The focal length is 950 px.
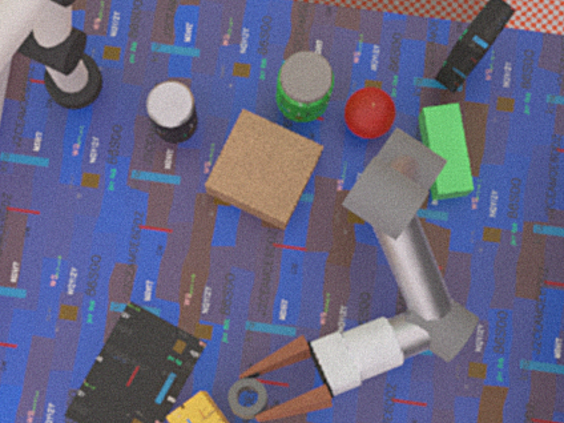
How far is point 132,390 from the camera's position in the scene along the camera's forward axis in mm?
1491

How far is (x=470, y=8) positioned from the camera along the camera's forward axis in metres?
2.483

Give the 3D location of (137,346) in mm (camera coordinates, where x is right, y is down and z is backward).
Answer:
(-230, 215, -1504)

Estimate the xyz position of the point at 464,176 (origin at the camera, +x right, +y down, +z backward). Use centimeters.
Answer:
(28.9, -5.5, -153.2)

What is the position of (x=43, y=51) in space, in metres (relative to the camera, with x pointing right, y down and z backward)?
(-0.346, -0.232, -1.378)

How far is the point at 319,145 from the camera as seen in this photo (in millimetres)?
1522

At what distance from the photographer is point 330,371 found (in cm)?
136.2

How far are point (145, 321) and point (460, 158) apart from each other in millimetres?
565

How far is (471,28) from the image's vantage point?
143.1 centimetres

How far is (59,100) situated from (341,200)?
0.489 metres

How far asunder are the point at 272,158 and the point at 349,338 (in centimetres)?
32.3

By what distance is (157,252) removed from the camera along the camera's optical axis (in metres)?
1.544

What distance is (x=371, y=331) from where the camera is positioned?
1.369m

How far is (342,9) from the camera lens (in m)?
1.631

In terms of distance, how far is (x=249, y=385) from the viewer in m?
1.371
